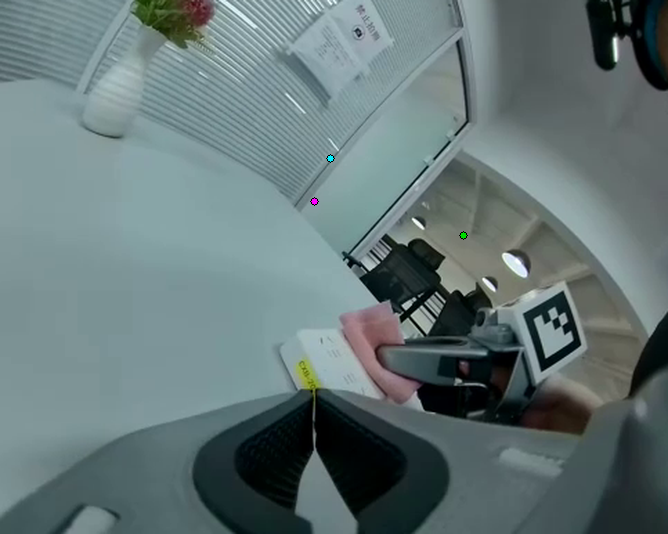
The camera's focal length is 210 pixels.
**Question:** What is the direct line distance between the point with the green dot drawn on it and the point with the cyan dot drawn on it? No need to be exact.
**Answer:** Approximately 4.2 m

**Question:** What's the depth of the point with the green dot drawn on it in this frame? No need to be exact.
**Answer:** Approximately 4.2 m

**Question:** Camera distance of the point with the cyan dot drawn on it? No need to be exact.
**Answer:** Approximately 1.2 m

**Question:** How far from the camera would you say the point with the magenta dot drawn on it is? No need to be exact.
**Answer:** Approximately 1.4 m

